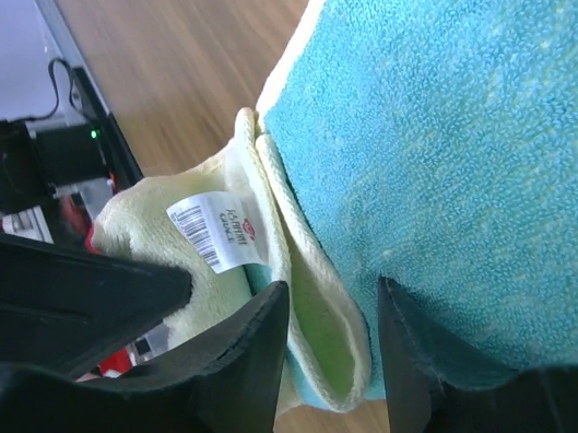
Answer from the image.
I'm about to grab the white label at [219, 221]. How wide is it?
I'd estimate 2.9 cm.
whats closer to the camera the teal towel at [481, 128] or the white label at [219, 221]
The nearer one is the teal towel.
